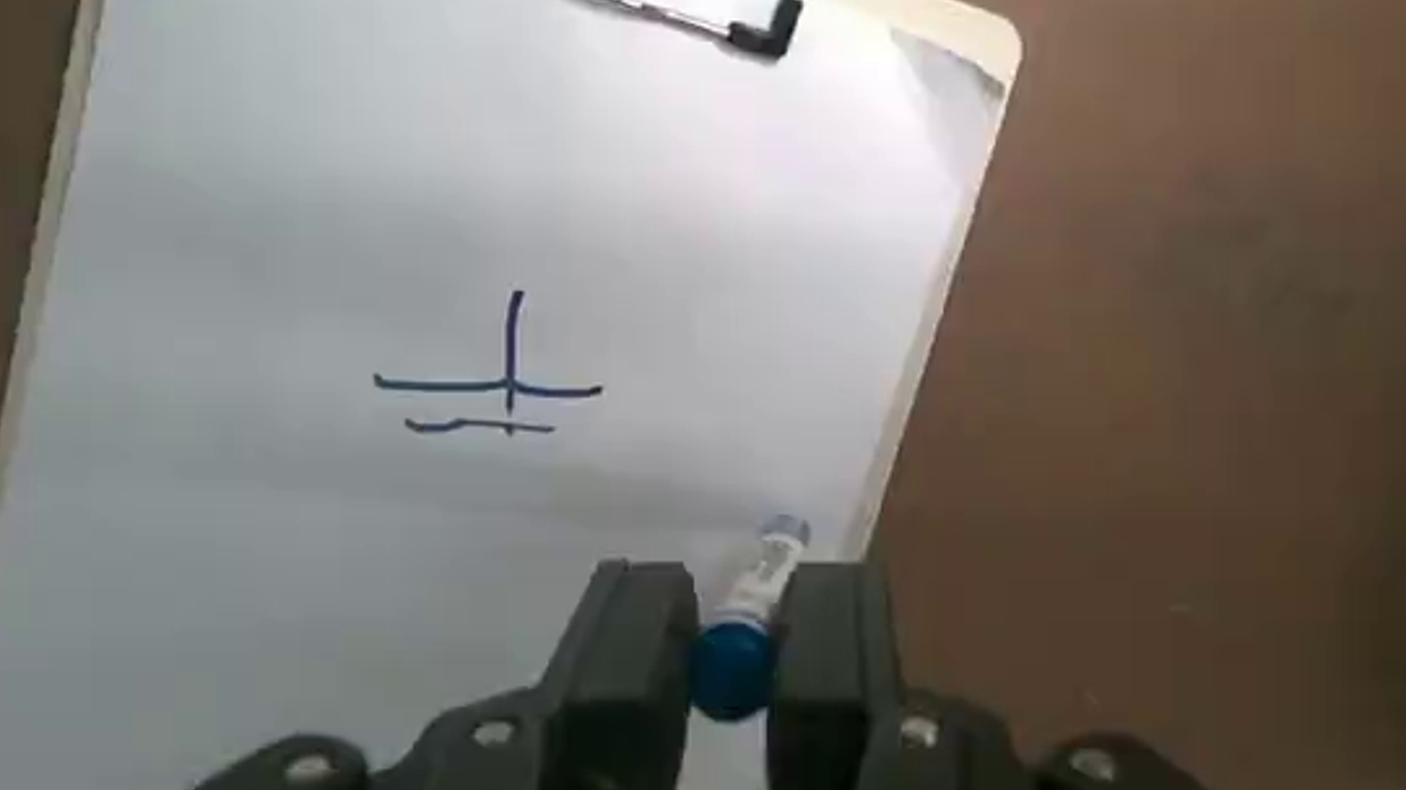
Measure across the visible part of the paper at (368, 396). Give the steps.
Real size ≈ 21.6 cm
Edge pixels: (41, 332), (877, 497)
Size in the image = √((877 − 41)² + (497 − 332)²) = 852 px
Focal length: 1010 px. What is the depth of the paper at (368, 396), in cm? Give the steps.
Distance = focal length × real size ÷ size in the image = 1010 × 21.6 ÷ 852 = 25.6 cm
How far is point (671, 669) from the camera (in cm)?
12.0
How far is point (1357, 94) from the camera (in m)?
0.299
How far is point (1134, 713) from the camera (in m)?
0.324
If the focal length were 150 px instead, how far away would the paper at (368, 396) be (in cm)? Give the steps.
Distance = focal length × real size ÷ size in the image = 150 × 21.6 ÷ 852 = 3.8 cm
